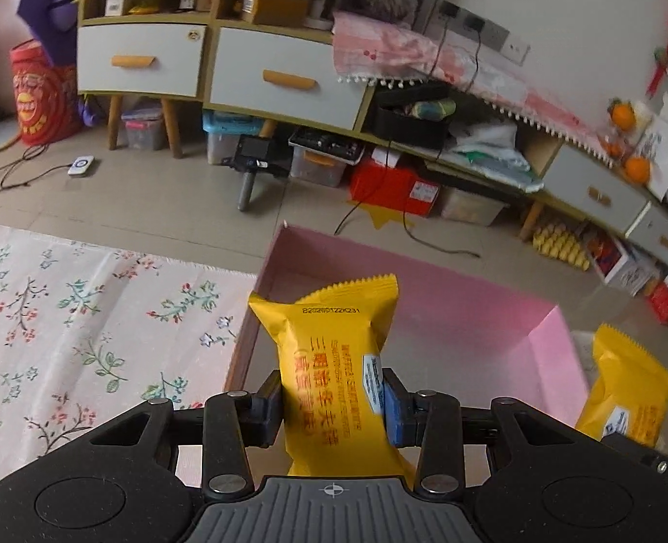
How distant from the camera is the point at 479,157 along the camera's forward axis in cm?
87.4

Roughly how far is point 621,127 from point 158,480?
4.761 feet

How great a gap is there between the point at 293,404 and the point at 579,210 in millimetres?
1184

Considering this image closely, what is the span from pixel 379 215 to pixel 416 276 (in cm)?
71.8

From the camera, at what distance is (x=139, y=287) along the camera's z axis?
23.9 cm

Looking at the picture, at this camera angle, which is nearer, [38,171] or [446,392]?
[446,392]

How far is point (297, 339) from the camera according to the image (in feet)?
0.456

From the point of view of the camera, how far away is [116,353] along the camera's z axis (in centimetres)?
19.9

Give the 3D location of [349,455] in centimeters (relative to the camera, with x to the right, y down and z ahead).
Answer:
(0.6, 6.5, 11.7)

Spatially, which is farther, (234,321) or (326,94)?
(326,94)

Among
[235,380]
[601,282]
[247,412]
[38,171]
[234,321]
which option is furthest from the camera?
[601,282]

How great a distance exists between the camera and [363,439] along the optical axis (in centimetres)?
11.9

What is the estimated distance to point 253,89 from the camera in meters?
0.770

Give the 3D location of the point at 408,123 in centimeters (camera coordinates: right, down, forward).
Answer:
(17.7, -35.9, 81.3)

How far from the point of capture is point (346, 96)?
0.785 m

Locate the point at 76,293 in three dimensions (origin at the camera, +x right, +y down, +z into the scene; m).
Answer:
(-0.190, 0.014, 0.218)

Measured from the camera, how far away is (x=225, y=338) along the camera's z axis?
0.232 m

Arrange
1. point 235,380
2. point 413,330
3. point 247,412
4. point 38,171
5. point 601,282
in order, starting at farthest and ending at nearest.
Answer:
point 601,282 > point 38,171 > point 413,330 > point 235,380 > point 247,412

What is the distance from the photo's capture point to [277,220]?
859 millimetres

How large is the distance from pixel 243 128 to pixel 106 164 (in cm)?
41.2

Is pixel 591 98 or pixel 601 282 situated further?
pixel 601 282

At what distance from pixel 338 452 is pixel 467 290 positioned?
199mm

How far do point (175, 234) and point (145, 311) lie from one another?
0.574 meters
